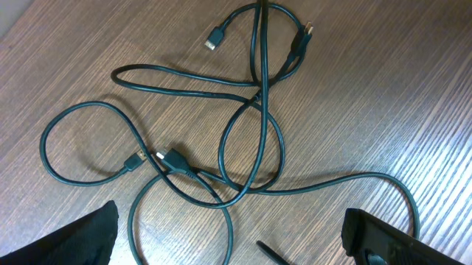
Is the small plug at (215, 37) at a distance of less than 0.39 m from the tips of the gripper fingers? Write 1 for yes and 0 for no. 1
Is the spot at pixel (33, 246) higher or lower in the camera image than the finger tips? lower
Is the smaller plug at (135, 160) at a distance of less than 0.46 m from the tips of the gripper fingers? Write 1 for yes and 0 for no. 1
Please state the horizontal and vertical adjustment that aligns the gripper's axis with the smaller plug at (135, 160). 0.120 m to the left; 0.081 m down
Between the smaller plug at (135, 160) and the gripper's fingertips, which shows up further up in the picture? the smaller plug at (135, 160)
